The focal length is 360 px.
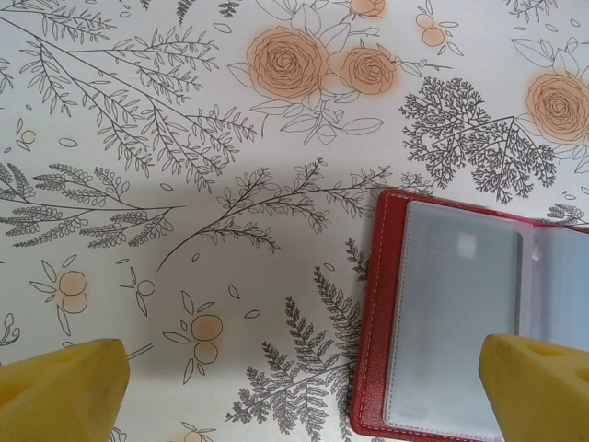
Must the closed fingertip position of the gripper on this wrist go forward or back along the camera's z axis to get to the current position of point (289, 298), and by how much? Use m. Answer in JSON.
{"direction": "forward", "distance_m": 0.062}

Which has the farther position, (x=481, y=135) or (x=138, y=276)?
(x=481, y=135)

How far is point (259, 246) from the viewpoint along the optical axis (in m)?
0.158

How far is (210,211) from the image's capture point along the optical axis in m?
0.158

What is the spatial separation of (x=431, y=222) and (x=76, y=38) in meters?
0.186

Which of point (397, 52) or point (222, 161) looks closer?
point (222, 161)

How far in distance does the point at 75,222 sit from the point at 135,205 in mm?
26

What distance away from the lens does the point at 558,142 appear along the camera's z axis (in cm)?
18.5

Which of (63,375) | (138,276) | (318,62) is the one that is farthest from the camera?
(318,62)

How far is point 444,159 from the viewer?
17.6cm

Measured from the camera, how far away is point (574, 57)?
19.7 centimetres

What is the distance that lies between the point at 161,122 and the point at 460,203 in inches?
5.74

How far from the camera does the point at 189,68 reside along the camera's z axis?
6.67 inches

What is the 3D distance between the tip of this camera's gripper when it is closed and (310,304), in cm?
6.2

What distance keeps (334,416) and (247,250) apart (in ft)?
0.259

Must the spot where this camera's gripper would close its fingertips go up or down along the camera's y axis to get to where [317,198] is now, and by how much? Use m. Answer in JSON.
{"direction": "up", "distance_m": 0.045}

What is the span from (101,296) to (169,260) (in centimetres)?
3.1

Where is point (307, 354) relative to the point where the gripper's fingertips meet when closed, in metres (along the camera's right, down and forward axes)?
(0.003, 0.022, 0.058)

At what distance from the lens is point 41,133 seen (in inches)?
6.14

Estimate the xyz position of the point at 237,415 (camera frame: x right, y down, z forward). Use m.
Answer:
(-0.024, 0.079, 0.144)

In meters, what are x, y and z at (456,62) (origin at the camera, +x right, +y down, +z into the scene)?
(0.083, -0.084, 0.187)

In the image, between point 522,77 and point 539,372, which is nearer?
point 539,372

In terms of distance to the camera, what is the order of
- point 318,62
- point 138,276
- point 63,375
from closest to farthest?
point 63,375 < point 138,276 < point 318,62

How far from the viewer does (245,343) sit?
0.150 m

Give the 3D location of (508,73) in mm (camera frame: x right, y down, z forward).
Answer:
(113, -79, 190)

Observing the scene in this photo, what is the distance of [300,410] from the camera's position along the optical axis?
148 millimetres

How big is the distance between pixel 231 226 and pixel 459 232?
0.106 metres
